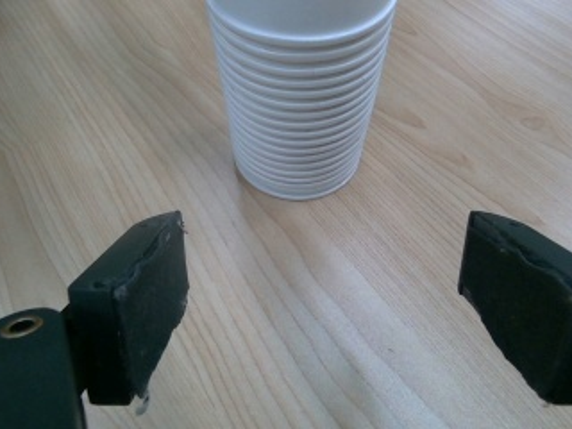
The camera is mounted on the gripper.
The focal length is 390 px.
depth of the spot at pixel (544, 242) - 3.0 inches
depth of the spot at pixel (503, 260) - 3.1 inches
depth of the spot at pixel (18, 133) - 9.2 inches
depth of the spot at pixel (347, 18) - 4.9 inches
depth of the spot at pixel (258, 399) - 6.2 inches
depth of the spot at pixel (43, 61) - 10.6 inches
